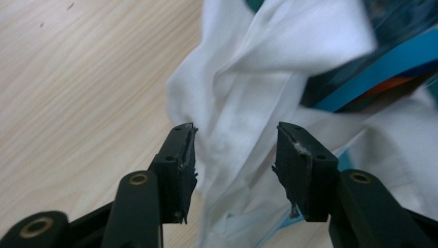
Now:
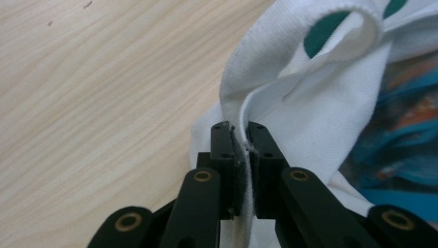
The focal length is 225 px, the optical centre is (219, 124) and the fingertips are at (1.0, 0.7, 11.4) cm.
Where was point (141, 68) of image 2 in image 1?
[118, 50]
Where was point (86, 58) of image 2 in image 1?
[72, 48]
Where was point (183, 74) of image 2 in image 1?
[154, 50]
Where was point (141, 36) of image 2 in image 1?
[116, 25]
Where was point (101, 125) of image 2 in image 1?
[90, 97]
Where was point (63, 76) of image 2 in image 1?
[55, 64]
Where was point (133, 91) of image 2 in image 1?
[113, 68]
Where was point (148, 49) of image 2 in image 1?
[123, 34]
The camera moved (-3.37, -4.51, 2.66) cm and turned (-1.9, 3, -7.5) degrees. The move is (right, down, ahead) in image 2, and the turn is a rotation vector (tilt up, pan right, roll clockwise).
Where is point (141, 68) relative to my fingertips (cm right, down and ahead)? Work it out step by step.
In image 1: (118, 50)
Lens distortion: small
Without the rotation = (118, 50) rotated by (1.9, -3, 7.5) degrees = (114, 26)
Shift in y = 26 - 68 = -42 px
Pixels from centre = 26 - 124 = -98 px
Depth = (focal length * move down - pixels from centre * move ahead) / shift = (225 * (-4.51) - (-98) * 2.66) / (-42) = (-1014.75 - (-260.68)) / (-42) = -754.07 / (-42) = 18.0 cm
Right of the camera = (x - centre x) * depth / focal length = (141 - 219) * 18.0 / 225 = -6.2 cm
Down from the camera = (y - centre y) * depth / focal length = (68 - 124) * 18.0 / 225 = -4.5 cm
From the fingertips = (right, down, depth) - fingertips = (-6.2, -4.5, 18.0) - (1.0, 0.7, 11.4) = (-7.2, -5.2, 6.6) cm
Between the fingers? no
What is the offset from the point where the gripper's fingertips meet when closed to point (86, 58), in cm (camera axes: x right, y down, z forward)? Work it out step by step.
In image 1: (72, 48)
Lens distortion: small
Without the rotation = (72, 48) rotated by (1.9, -3, 7.5) degrees = (65, 16)
Shift in y = 16 - 58 = -42 px
Pixels from centre = 16 - 124 = -108 px
Depth = (focal length * move down - pixels from centre * move ahead) / shift = (225 * (-4.51) - (-108) * 2.66) / (-42) = (-1014.75 - (-287.28)) / (-42) = -727.47 / (-42) = 17.3 cm
Right of the camera = (x - centre x) * depth / focal length = (86 - 219) * 17.3 / 225 = -10.2 cm
Down from the camera = (y - centre y) * depth / focal length = (58 - 124) * 17.3 / 225 = -5.1 cm
From the fingertips = (right, down, depth) - fingertips = (-10.2, -5.1, 17.3) - (1.0, 0.7, 11.4) = (-11.2, -5.8, 5.9) cm
Between the fingers? no
